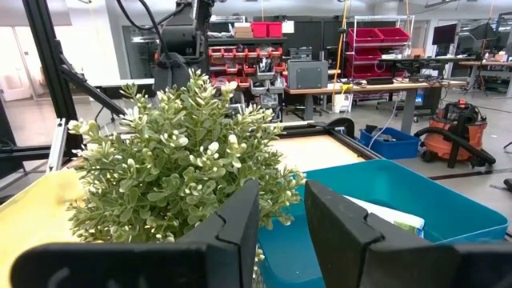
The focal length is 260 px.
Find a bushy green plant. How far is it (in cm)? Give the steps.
Position in the image: (164, 174)
Edge pixels: (78, 170), (269, 144)
Size in the image = √((269 − 78)² + (170 − 144)²) = 193 px
Real size ≈ 13.8 cm
Depth = focal length × real size / size in the image = 260 × 13.8 / 193 = 18.6 cm
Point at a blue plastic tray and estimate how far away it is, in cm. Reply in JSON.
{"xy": [378, 181], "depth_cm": 42.5}
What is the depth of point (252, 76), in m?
2.125
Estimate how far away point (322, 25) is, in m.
3.632
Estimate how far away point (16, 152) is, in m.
0.687
